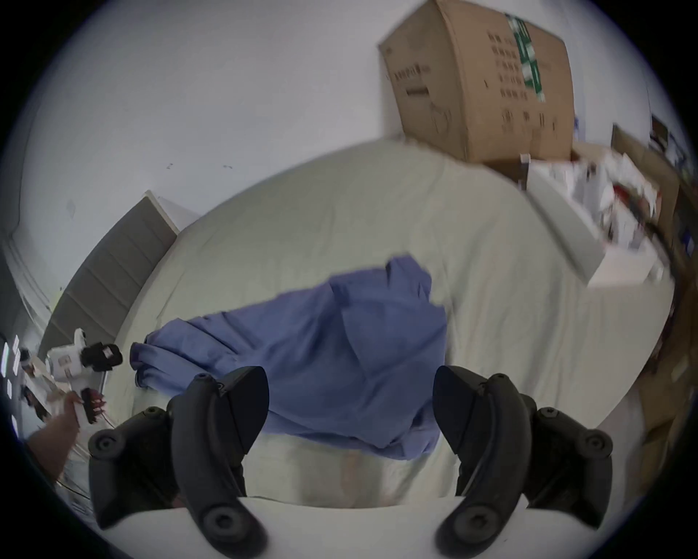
the spot at column 205, row 237 distance from viewpoint	67.8 centimeters
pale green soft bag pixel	Pale green soft bag not visible
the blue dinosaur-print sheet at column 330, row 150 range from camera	Not visible
the crumpled blue shirt at column 321, row 352 depth from viewpoint	21.4 centimeters
